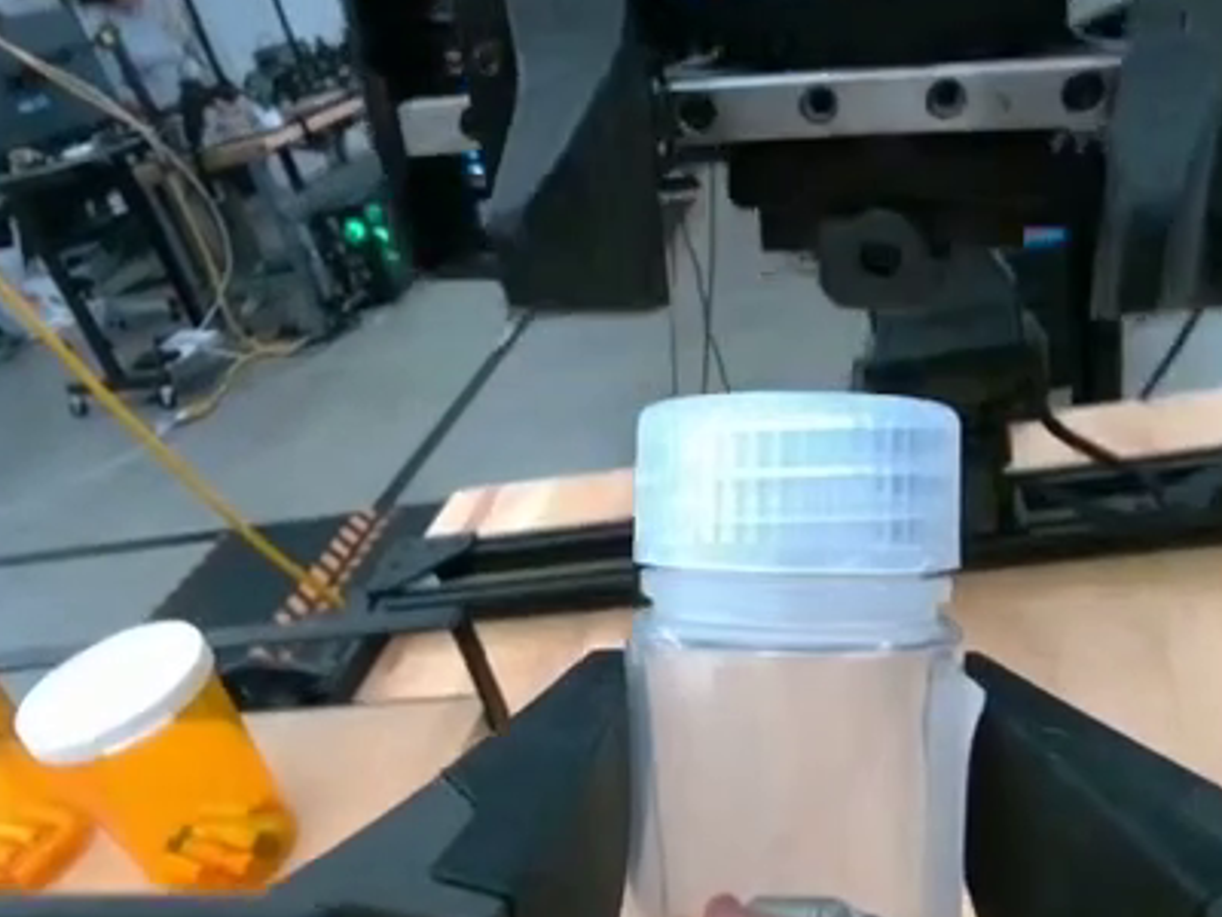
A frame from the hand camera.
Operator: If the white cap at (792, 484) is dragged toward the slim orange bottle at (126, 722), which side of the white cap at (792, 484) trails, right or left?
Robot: right
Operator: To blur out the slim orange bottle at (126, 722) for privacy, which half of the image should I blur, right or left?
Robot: left
